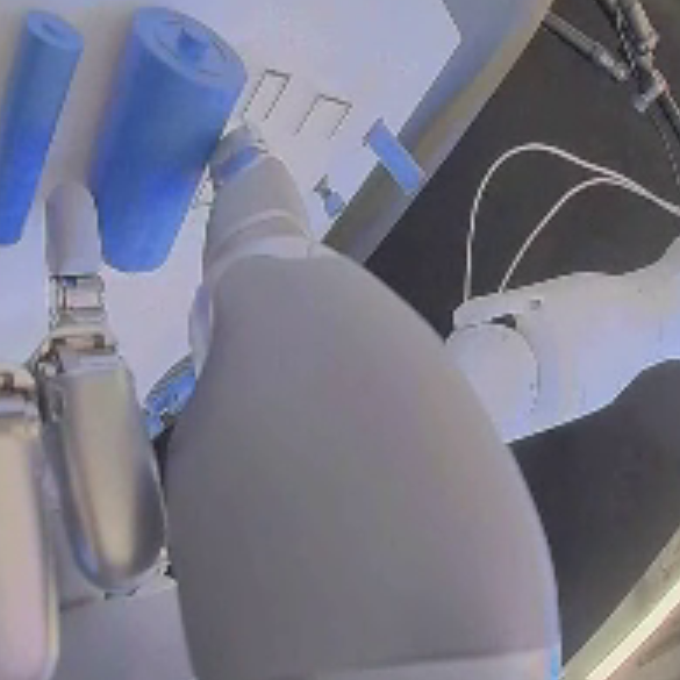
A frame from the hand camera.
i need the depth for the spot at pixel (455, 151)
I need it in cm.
77.0

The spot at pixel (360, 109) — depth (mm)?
279

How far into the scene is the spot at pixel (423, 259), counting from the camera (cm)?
81.9

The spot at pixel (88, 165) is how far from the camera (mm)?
123

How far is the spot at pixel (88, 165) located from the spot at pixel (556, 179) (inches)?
30.3

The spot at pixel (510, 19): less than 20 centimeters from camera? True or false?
False

